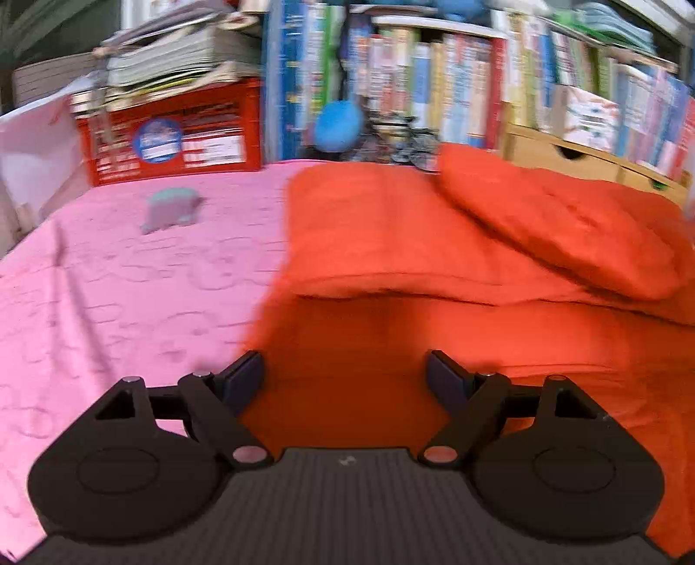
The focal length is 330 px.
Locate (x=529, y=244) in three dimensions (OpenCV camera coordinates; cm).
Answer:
(10.0, -2.1, 15.6)

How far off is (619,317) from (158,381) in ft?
0.922

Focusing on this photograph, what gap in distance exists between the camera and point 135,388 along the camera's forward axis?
80 mm

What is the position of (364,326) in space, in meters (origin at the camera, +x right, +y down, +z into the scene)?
(0.009, 0.021, 0.155)

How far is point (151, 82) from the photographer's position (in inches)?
12.81

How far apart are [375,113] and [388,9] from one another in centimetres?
17.1

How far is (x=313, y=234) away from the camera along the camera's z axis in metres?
0.172

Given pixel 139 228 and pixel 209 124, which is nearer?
pixel 139 228

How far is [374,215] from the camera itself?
0.586ft

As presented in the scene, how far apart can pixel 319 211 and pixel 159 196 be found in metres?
0.240

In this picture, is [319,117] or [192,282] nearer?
[192,282]

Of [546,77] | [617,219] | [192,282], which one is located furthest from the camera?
[546,77]

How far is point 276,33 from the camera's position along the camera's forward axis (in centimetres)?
34.2

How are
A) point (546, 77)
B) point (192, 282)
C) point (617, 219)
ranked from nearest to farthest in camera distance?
point (617, 219) < point (192, 282) < point (546, 77)

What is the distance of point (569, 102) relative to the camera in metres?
0.354

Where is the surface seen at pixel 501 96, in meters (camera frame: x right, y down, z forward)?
(0.228, -0.273, 0.382)

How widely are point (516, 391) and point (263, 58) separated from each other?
1.542 ft

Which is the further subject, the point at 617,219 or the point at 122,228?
the point at 122,228

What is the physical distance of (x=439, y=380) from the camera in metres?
0.124

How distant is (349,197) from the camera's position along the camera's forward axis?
0.644 ft

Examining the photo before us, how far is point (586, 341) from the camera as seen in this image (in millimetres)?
145

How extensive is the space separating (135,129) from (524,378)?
590 mm

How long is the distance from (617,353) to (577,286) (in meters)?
0.050
